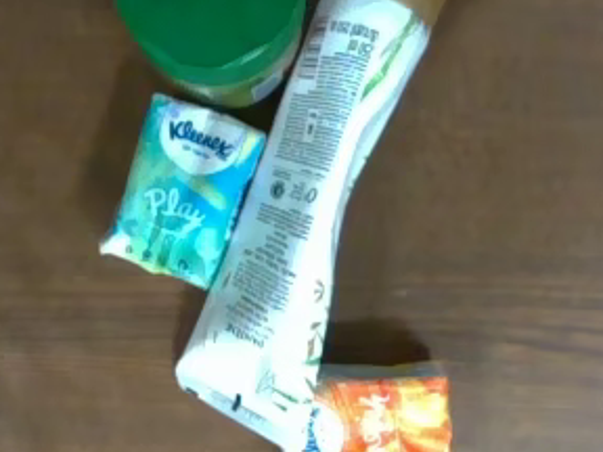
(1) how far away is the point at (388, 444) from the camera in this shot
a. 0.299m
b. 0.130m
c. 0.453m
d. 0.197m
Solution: a. 0.299m
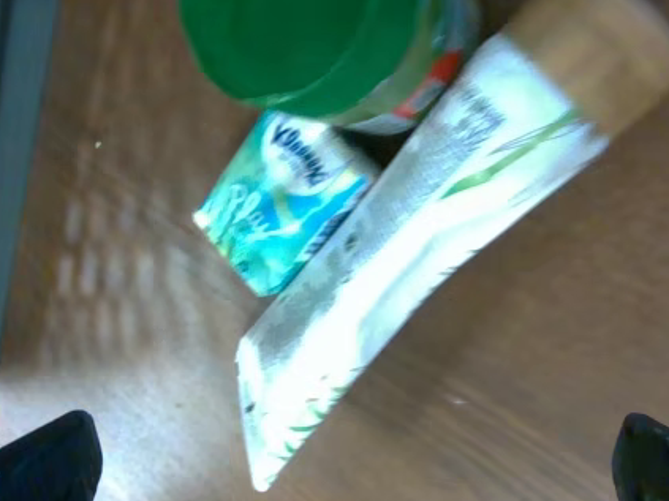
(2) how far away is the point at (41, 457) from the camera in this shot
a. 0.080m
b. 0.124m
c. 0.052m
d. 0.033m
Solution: a. 0.080m
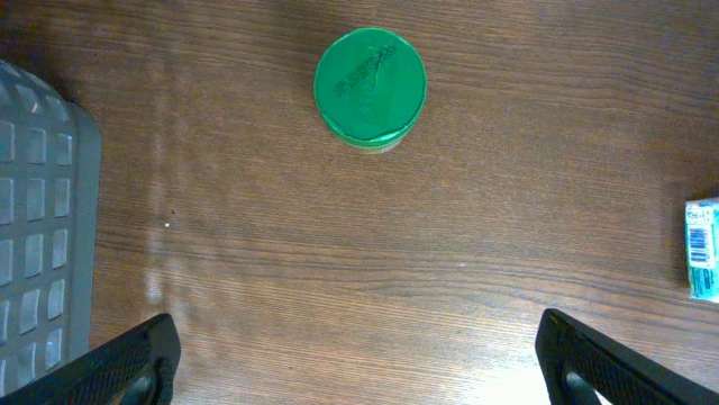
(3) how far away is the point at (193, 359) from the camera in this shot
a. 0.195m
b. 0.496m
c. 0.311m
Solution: c. 0.311m
